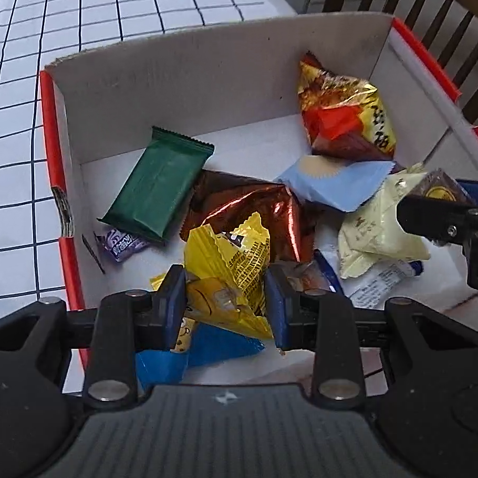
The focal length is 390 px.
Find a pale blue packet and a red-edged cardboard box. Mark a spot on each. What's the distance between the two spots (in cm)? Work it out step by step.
Pale blue packet: at (334, 180), depth ≈ 27.2 cm
Red-edged cardboard box: at (208, 78), depth ≈ 28.7 cm
Difference across the image ≈ 11.8 cm
Depth difference = 28.7 − 27.2 = 1.5 cm
Total distance = √(difference across the image² + depth difference²) = √(11.8² + 1.5²) = 11.9 cm
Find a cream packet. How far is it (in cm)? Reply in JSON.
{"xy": [376, 230], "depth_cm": 24.7}
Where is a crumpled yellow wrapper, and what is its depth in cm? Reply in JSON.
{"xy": [229, 267], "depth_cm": 13.4}
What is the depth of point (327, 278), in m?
0.26
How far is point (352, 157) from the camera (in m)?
0.28
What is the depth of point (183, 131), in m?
0.33
